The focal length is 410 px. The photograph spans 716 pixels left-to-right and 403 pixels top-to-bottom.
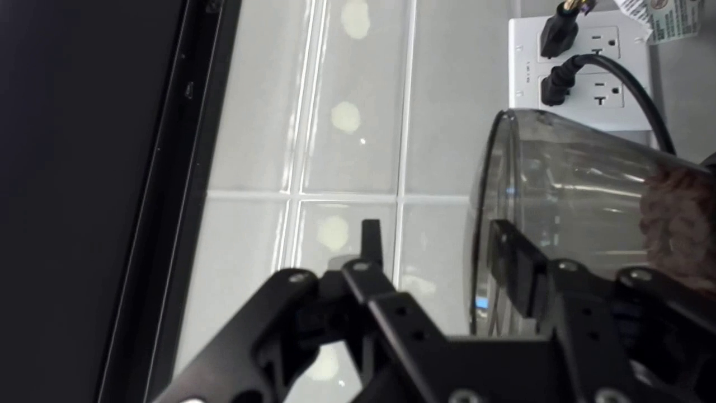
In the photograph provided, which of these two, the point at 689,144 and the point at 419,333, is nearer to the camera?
the point at 419,333

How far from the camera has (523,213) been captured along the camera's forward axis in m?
0.170

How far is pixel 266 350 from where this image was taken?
91 mm

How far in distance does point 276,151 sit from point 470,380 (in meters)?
0.372

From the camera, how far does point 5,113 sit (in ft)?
0.819

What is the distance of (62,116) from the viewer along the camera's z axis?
0.955ft

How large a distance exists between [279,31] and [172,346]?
0.344 metres

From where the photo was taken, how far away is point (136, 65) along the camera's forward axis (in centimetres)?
36.7

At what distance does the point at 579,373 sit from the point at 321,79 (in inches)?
15.75

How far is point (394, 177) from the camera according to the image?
38.7cm

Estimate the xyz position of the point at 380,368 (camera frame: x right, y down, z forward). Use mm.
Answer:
(4, 37, 93)

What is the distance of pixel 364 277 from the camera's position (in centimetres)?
11.9

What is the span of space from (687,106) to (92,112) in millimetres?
477

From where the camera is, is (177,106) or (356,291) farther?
(177,106)

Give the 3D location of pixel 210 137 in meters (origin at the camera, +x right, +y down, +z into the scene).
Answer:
(-0.157, -0.069, 0.427)

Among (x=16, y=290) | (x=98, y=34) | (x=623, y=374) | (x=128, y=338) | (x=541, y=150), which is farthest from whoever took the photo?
(x=128, y=338)

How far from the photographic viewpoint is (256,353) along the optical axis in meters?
0.089

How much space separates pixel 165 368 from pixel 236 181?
0.607 feet

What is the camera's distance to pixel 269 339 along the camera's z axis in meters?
0.093

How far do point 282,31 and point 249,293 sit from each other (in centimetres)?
28.6

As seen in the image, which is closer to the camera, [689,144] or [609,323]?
[609,323]

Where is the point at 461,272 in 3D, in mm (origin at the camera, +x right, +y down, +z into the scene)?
(84, 58, 348)

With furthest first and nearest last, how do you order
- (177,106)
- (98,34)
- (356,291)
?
(177,106)
(98,34)
(356,291)
